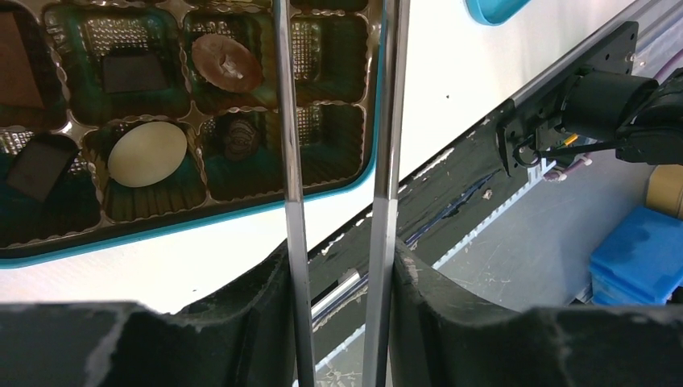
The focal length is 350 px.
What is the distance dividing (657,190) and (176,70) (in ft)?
2.419

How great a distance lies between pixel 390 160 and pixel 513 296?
497mm

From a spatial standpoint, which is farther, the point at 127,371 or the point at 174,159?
the point at 174,159

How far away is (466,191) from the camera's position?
1.134 feet

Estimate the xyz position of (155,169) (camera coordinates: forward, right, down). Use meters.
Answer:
(0.173, -0.096, -0.013)

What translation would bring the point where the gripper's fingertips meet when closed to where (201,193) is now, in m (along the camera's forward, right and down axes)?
(0.018, -0.068, -0.019)

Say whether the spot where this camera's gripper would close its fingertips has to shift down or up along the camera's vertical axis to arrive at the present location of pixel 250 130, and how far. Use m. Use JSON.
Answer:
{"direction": "up", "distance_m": 0.054}

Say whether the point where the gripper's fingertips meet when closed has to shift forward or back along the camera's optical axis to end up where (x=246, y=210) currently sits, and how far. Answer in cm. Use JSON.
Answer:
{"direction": "forward", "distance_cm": 2.3}

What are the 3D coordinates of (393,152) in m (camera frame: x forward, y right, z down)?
(0.100, 0.013, -0.012)

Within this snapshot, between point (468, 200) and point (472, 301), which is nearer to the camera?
point (472, 301)

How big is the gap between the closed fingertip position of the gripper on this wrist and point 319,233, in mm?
129

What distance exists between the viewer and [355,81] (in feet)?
0.599

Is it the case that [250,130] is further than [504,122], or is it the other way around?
[504,122]

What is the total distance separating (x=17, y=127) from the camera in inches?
4.99

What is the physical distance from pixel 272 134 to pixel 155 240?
0.099m

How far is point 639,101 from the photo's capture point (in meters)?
0.301

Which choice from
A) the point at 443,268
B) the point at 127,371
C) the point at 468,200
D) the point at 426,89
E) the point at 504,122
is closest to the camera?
the point at 127,371

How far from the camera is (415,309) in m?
0.076

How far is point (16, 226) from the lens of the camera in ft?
0.444

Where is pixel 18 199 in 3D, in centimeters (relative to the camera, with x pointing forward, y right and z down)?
(14.0, -13.4, 0.2)

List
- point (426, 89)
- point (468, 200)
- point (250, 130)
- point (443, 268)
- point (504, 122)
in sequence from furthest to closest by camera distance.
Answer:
point (443, 268)
point (468, 200)
point (504, 122)
point (426, 89)
point (250, 130)

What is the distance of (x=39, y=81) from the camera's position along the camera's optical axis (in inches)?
5.26

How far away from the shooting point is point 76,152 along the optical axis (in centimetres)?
15.5

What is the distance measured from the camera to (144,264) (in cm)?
21.6

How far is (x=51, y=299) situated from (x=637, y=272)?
72.6 cm

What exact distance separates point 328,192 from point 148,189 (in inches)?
3.56

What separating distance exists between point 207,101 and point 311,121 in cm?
7.8
